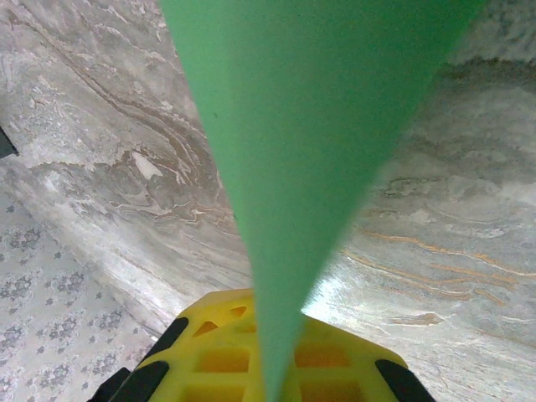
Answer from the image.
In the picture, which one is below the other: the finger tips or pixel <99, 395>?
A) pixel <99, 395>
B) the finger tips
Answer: A)
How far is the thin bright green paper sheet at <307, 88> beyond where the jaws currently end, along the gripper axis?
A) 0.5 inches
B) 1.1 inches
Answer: A)
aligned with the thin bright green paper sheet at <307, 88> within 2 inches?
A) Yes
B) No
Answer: B)
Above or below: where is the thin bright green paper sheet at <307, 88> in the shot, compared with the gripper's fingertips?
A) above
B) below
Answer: A)
